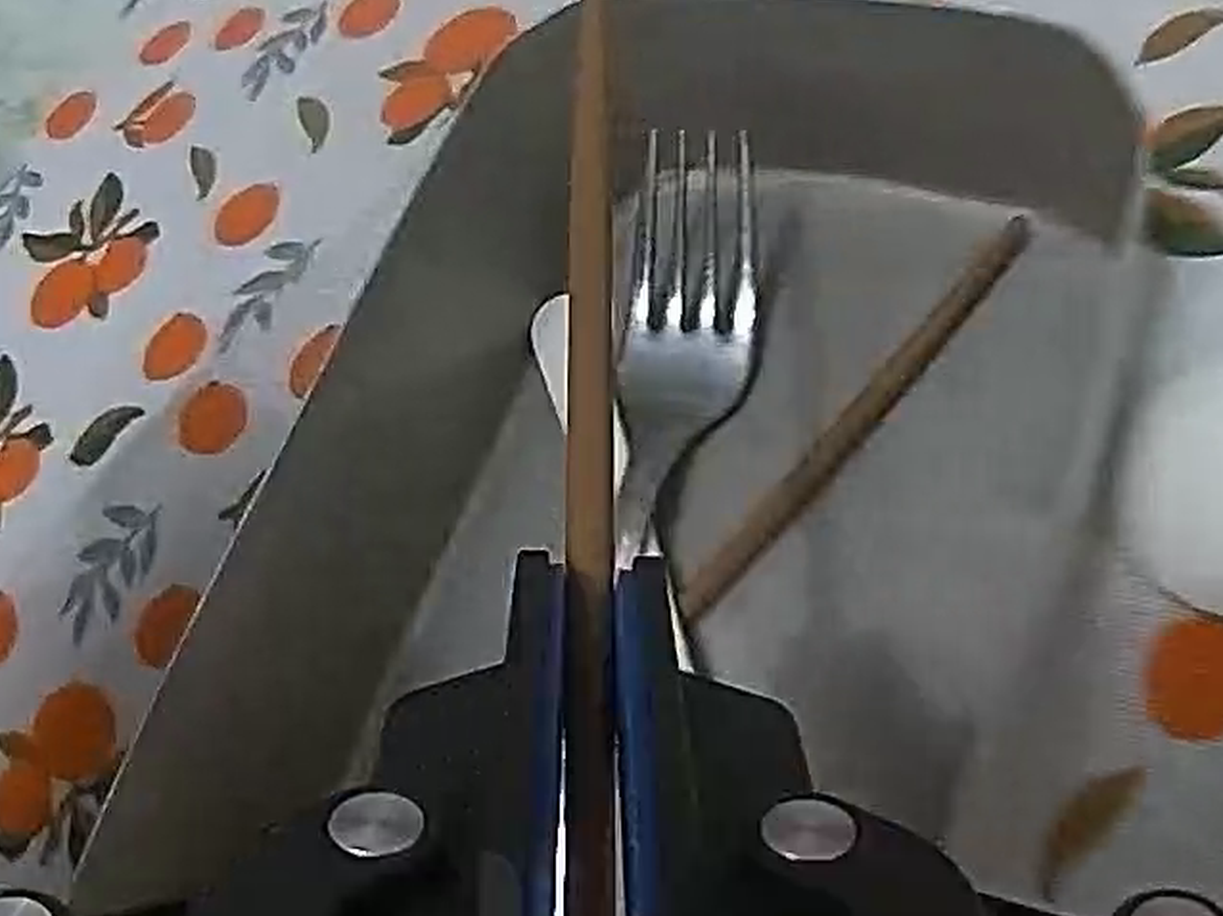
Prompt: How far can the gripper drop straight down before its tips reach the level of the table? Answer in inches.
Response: 3.0

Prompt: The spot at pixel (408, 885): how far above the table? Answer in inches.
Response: 4.8

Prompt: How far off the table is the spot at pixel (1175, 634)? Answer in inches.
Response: 0.0

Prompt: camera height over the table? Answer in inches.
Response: 7.7

